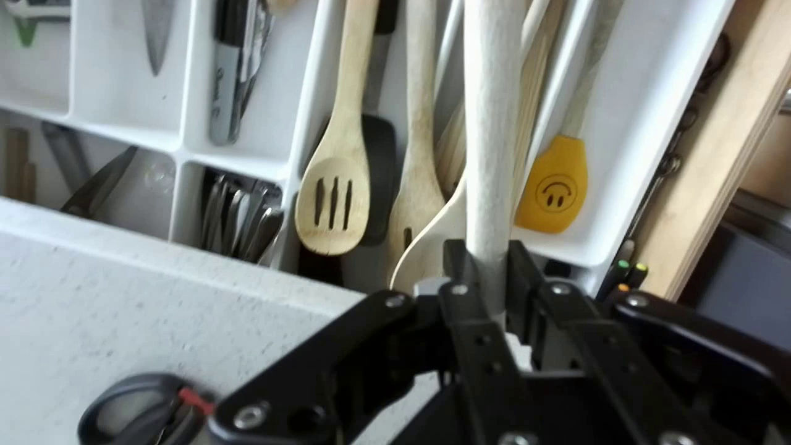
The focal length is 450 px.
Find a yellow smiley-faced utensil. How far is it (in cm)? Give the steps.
Position in the image: (555, 186)
Edge pixels: (541, 232), (574, 138)
Size in the image = sqrt((574 - 541)^2 + (232 - 138)^2) = 100 px
Actual size: about 8.8 cm
Depth = focal length * actual size / size in the image = 450 * 8.8 / 100 = 39.6 cm
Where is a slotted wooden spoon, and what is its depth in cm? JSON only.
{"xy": [334, 197], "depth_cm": 36.2}
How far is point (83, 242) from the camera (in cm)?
29.5
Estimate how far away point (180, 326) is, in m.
0.304
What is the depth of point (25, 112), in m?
0.375
